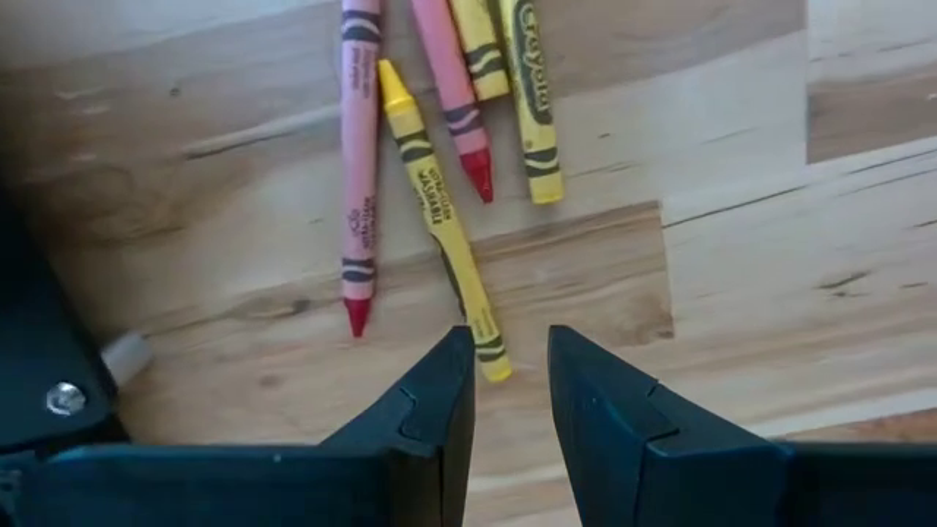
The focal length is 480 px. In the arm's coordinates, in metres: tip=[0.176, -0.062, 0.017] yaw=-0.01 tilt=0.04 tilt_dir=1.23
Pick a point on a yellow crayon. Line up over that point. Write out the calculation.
Yellow crayon: pixel (438, 220)
Spot straight below the gripper: (505, 298)
Gap right in the image ≈ -0.019 m
Gap up in the image ≈ 0.025 m
Image right, in the arm's axes = (cos(yaw), sin(yaw)) = (cos(-0.01), sin(-0.01)) = (1.000, -0.010)
Image up, in the arm's axes = (-sin(yaw), cos(yaw)) = (0.010, 1.000)
Move = gap right × image right + gap up × image up = -0.019 × (1.000, -0.010) + 0.025 × (0.010, 1.000) = (-0.019, 0.025) m
Target = tip + move = (0.176, -0.062) + (-0.019, 0.025) = (0.157, -0.037) m
Distance to move = √((-0.019)² + 0.025²) = 0.031 m
Lined up already (within 0.02 m)? 0.031 ≥ 0.02, so no
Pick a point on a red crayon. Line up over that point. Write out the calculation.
Red crayon: pixel (355, 167)
Spot straight below the gripper: (505, 298)
Gap right in the image ≈ -0.040 m
Gap up in the image ≈ 0.039 m
Image right, in the arm's axes = (cos(yaw), sin(yaw)) = (cos(-0.01), sin(-0.01)) = (1.000, -0.010)
Image up, in the arm's axes = (-sin(yaw), cos(yaw)) = (0.010, 1.000)
Move = gap right × image right + gap up × image up = -0.040 × (1.000, -0.010) + 0.039 × (0.010, 1.000) = (-0.040, 0.039) m
Target = tip + move = (0.176, -0.062) + (-0.040, 0.039) = (0.136, -0.023) m
Distance to move = √((-0.040)² + 0.039²) = 0.056 m
Lined up already (within 0.02 m)? 0.056 ≥ 0.02, so no
